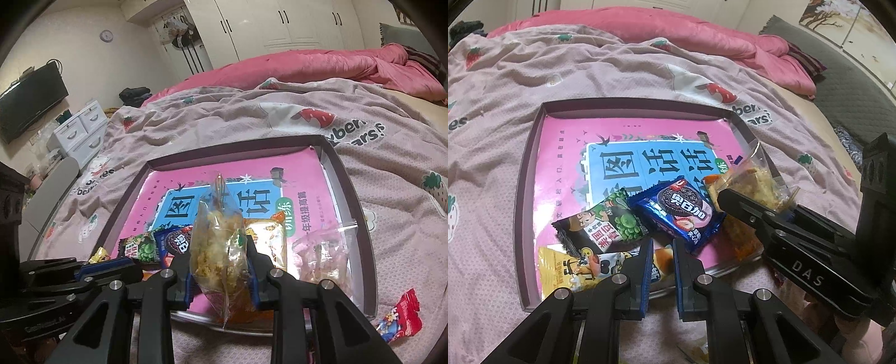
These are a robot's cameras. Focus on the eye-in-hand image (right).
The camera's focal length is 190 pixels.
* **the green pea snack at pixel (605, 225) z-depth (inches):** 5.3
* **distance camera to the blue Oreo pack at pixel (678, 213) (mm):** 155
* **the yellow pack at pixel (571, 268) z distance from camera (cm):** 9.3
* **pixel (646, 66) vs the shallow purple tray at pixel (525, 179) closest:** shallow purple tray at pixel (525, 179)
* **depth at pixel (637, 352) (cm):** 10.2
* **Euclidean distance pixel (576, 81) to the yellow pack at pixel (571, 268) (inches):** 11.7
